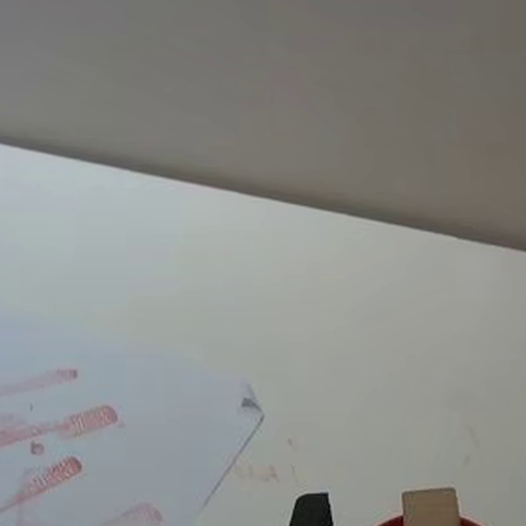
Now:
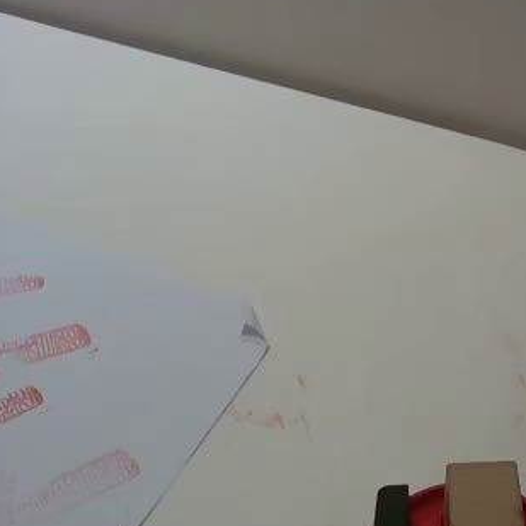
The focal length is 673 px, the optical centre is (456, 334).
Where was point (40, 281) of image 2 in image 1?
[74, 373]
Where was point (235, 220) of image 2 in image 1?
[233, 313]
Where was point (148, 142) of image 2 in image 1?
[159, 252]
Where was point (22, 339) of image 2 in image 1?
[63, 419]
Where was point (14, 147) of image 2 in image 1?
[49, 263]
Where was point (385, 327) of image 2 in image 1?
[358, 393]
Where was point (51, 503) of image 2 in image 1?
out of view
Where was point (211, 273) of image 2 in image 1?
[215, 357]
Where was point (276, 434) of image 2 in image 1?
[272, 484]
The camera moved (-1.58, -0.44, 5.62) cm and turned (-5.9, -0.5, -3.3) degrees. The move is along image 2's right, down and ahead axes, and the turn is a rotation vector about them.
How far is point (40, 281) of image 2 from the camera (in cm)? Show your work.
In image 1: (74, 373)
Lens distortion: too large to triangulate
Depth ~ 24.2 cm
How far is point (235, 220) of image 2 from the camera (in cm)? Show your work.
In image 1: (233, 313)
Lens distortion: small
Without the rotation = (233, 313) rotated by (5.9, 0.5, 3.3) degrees = (241, 231)
Disparity in y = 231 - 220 = 11 px
Pixels from centre = 231 - 334 = -103 px
Depth = (focal length * move down - pixels from centre * move ahead) / disparity = (673 * (-0.44) - (-103) * 5.62) / 11 = (-296.12 - (-578.86)) / 11 = 282.74 / 11 = 25.7 cm
